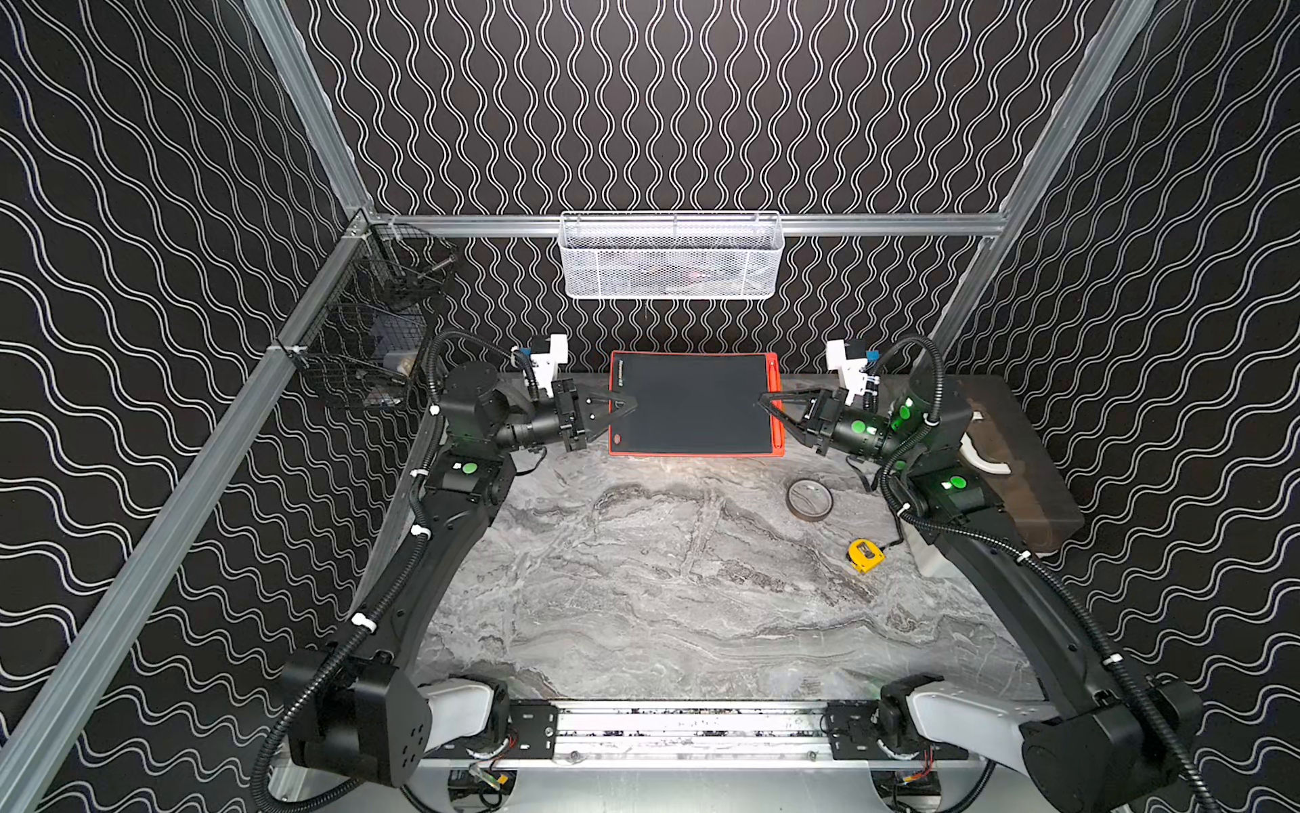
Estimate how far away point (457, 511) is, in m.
0.515
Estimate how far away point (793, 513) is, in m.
0.997
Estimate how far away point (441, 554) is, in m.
0.488
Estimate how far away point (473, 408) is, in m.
0.523
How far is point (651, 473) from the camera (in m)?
1.057
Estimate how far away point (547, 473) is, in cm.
105.8
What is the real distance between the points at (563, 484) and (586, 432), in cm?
45.4
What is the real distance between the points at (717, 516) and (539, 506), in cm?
35.4
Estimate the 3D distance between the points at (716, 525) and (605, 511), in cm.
21.9
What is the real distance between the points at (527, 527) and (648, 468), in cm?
27.0
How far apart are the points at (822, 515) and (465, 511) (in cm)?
69.6
